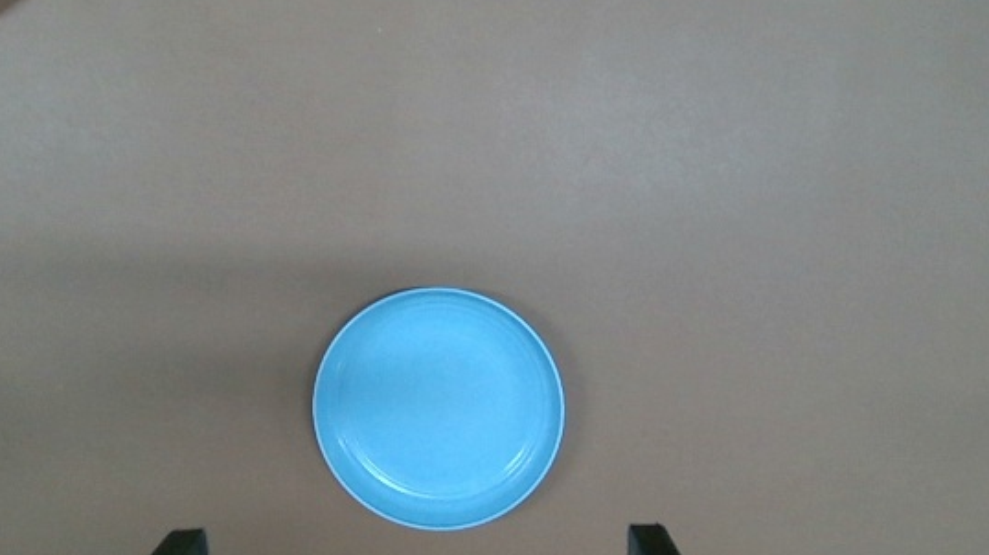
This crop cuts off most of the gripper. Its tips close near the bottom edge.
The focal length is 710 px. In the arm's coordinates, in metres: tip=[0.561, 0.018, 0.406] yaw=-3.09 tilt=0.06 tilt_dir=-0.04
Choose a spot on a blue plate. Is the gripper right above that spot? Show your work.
Blue plate: at (440, 410)
Spot straight below the gripper: (479, 298)
Error right in the image ≈ -0.034 m
Error up in the image ≈ -0.093 m
Image right, in the arm's axes = (cos(yaw), sin(yaw)) = (cos(-3.09), sin(-3.09)) = (-0.999, -0.052)
Image up, in the arm's axes = (-sin(yaw), cos(yaw)) = (0.052, -0.999)
Move = error right × image right + error up × image up = -0.034 × (-0.999, -0.052) + (-0.093) × (0.052, -0.999) = (0.029, 0.095) m
New position = tip + move = (0.561, 0.018) + (0.029, 0.095) = (0.590, 0.113) m
Length of the move = √(0.029² + 0.095²) = 0.099 m
Lined up (within 0.02 m)? 0.099 ≥ 0.02, so no
